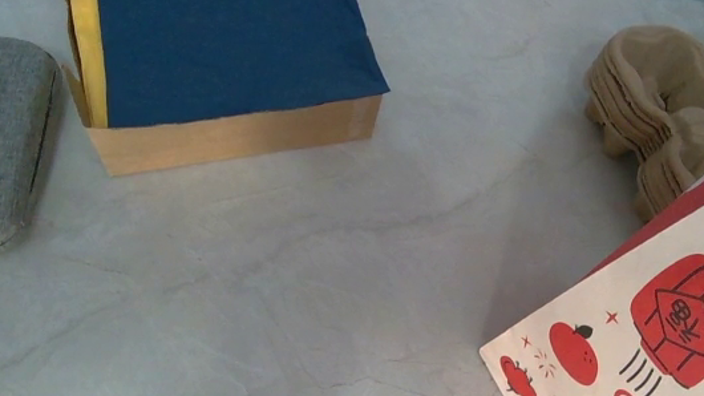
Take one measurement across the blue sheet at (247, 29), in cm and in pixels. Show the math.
Physical size ≈ 19.8 cm
Endpoints: (103, 43), (363, 19)
Size in pixels = √((363 − 103)² + (43 − 19)²) = 261 px
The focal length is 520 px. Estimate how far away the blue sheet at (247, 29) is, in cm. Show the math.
Distance from the camera = focal length × physical size ÷ size in pixels = 520 × 19.8 ÷ 261 = 39.4 cm
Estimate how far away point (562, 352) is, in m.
0.30
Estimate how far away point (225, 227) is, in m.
0.39
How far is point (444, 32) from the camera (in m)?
0.52
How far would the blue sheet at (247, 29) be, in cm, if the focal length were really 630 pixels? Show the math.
Distance from the camera = focal length × physical size ÷ size in pixels = 630 × 19.8 ÷ 261 = 47.8 cm
